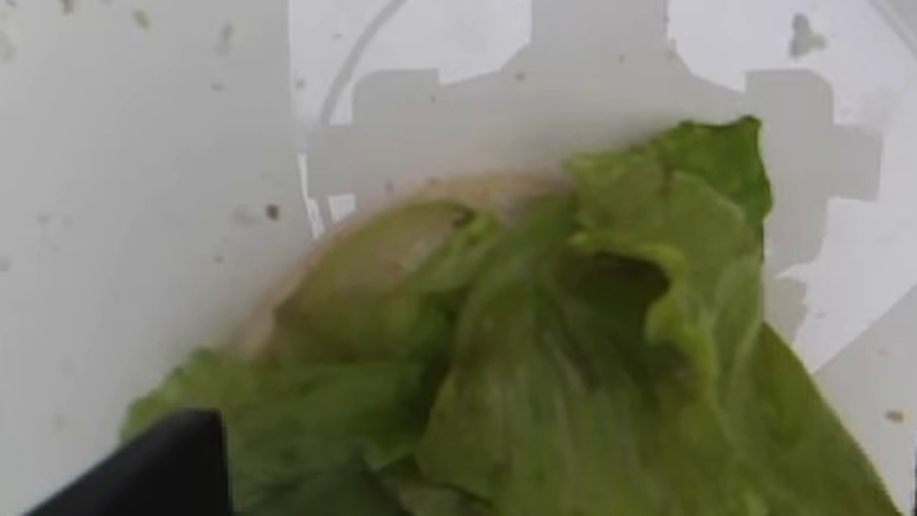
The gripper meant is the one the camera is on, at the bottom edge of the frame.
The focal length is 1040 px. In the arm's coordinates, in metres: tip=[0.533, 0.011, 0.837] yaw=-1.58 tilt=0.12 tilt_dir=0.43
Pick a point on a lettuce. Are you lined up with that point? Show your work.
Lettuce: pixel (570, 391)
Going straight down, the gripper lands at: (580, 420)
Offset right in the picture: about -0.001 m
Offset up in the picture: about 0.004 m
Picture right, in the arm's axes = (cos(yaw), sin(yaw)) = (cos(-1.58), sin(-1.58)) = (-0.009, -1.000)
Picture up, in the arm's axes = (-sin(yaw), cos(yaw)) = (1.000, -0.009)
Move = offset right * picture right + offset up * picture up = -0.001 * (-0.009, -1.000) + 0.004 * (1.000, -0.009) = (0.004, 0.001) m
New position = tip + move = (0.533, 0.011) + (0.004, 0.001) = (0.537, 0.012) m
Length of the move = sqrt(0.004^2 + 0.001^2) = 0.004 m
Lined up (within 0.02 m)? 0.004 < 0.02, so yes
